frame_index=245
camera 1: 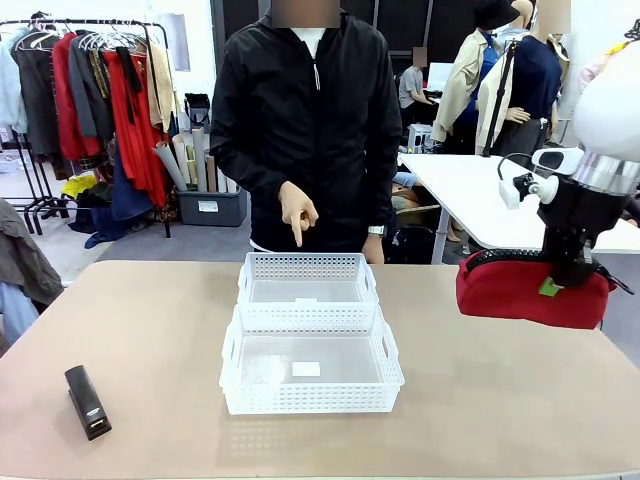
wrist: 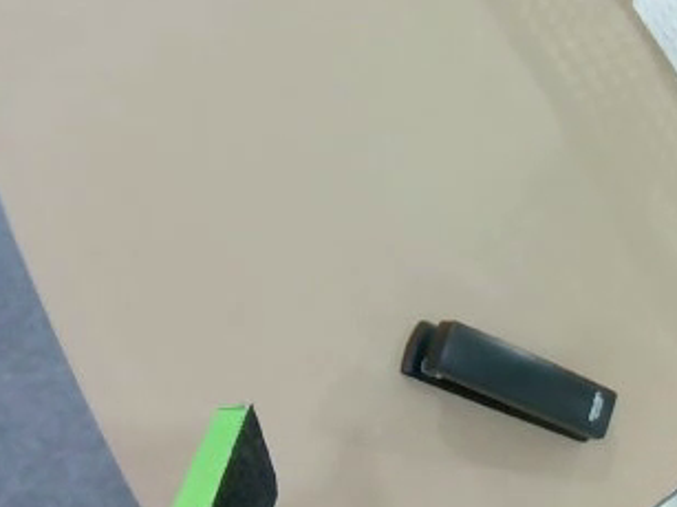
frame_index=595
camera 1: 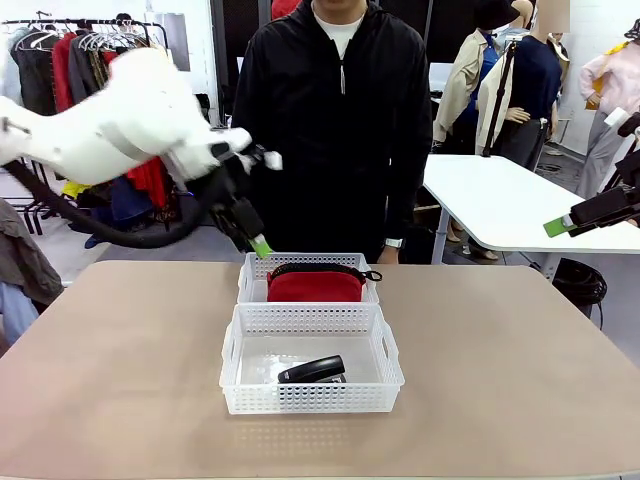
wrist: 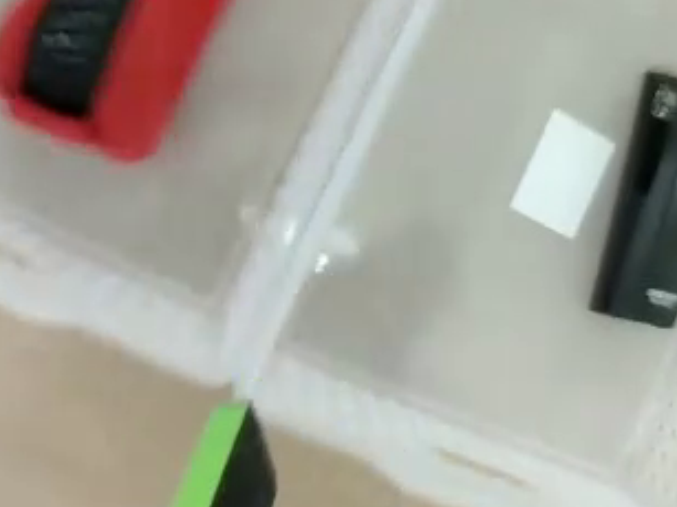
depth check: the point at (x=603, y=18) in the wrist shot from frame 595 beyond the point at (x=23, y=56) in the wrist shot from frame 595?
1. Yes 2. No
1. Yes
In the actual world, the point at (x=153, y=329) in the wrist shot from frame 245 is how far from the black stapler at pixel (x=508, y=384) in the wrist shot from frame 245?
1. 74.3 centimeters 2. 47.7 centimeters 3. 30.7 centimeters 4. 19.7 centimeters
4. 19.7 centimeters
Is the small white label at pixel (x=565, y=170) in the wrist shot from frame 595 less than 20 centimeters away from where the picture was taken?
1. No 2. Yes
1. No
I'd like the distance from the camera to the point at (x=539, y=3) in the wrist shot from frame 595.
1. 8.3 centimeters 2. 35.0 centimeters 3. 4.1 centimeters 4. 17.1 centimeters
2. 35.0 centimeters
